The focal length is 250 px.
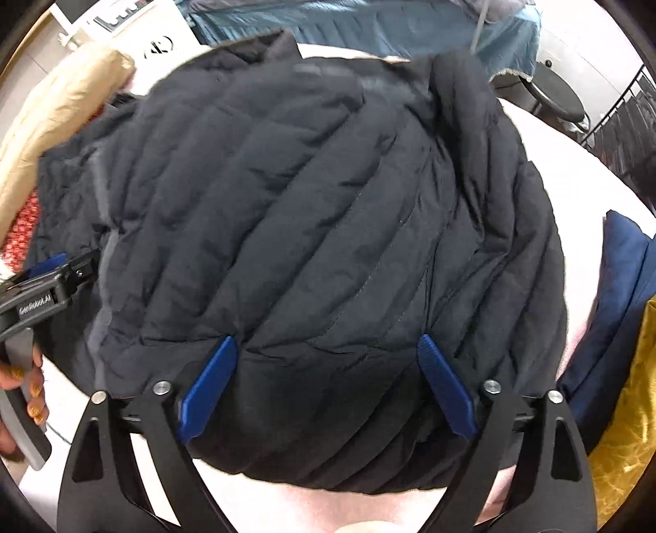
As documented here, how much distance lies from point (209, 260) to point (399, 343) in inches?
3.60

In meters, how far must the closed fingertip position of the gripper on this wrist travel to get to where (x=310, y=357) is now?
0.028

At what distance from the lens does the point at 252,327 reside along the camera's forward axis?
0.103 metres

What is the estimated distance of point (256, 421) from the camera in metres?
0.092

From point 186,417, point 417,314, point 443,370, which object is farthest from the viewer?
point 417,314

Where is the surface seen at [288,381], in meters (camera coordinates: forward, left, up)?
(0.098, 0.015, -0.049)

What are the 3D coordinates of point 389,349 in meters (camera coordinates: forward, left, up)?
(0.105, -0.028, -0.036)

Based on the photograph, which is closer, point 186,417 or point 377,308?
point 186,417

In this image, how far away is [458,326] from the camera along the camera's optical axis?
101 millimetres

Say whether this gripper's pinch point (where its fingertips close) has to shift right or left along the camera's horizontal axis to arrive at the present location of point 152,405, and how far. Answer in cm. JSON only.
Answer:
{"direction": "left", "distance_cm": 5.7}

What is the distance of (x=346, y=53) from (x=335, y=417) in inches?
13.96

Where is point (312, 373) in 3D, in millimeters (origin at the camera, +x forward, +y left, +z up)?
(100, 5, -45)

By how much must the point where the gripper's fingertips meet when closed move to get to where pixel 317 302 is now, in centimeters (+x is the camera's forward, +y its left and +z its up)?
(-3.0, 0.4, 2.2)

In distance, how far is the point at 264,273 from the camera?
0.331 ft

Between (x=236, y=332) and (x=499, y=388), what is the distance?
10.7cm

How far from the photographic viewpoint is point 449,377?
0.077 metres

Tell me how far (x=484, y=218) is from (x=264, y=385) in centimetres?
12.9

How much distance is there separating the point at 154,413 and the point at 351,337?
8.1cm

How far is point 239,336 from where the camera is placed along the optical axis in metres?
0.103

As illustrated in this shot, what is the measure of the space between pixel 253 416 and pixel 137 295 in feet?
0.269

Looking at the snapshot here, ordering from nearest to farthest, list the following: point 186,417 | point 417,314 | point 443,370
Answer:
point 186,417
point 443,370
point 417,314

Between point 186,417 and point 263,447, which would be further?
point 263,447

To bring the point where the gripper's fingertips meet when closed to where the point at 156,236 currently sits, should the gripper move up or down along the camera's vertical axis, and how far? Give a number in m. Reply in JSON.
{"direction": "up", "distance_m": 0.051}

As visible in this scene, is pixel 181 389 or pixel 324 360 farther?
pixel 324 360

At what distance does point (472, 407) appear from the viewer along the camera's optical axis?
0.061 m

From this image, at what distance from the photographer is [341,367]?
0.102 meters

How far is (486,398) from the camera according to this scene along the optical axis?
0.062 meters
